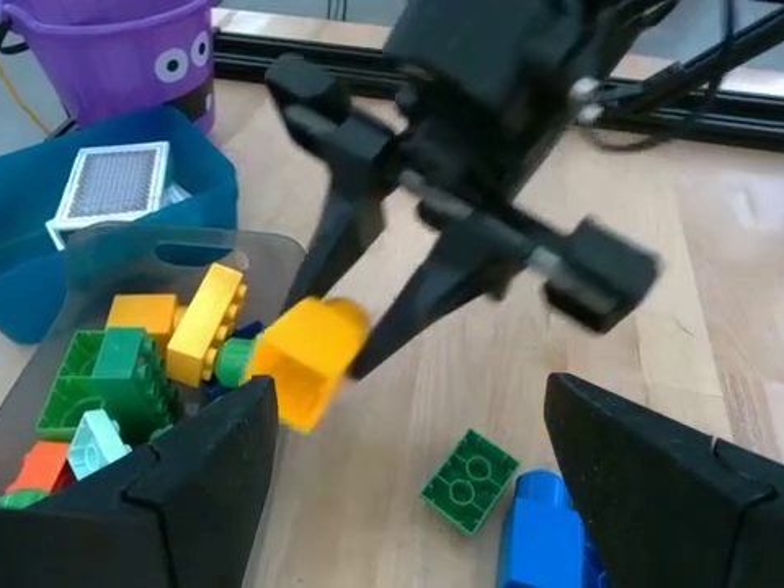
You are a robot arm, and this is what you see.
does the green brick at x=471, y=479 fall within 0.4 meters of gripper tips yes
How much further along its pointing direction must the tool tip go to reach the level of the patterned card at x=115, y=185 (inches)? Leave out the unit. 10.8
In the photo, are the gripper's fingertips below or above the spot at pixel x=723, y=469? above
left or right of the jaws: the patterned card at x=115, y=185 left
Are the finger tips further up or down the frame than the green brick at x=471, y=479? up
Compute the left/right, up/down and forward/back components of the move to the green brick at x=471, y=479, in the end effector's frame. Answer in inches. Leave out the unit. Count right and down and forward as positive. 1.8, 4.9, 5.0
